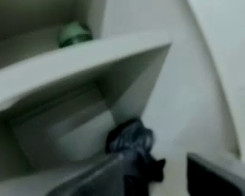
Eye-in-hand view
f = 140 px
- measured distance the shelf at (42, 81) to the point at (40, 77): 4 mm.
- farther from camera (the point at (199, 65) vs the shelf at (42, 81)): The point at (199, 65).
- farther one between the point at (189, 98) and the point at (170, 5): The point at (189, 98).
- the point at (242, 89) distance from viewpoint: 127 mm.
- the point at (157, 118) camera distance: 290 mm.
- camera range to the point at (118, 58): 128 mm.
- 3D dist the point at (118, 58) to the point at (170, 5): 111 mm.
